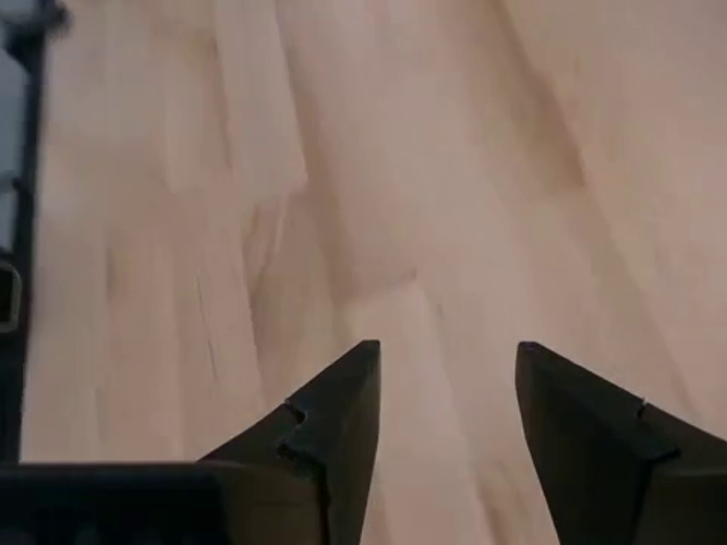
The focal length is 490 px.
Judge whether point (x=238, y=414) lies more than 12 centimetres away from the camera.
yes
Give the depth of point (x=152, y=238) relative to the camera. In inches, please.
13.0 inches
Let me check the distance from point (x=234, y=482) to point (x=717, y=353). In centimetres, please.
21.7 centimetres
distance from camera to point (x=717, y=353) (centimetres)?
18.7 centimetres
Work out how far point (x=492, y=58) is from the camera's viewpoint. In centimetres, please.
28.7 centimetres
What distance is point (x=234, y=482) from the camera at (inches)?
1.4 inches
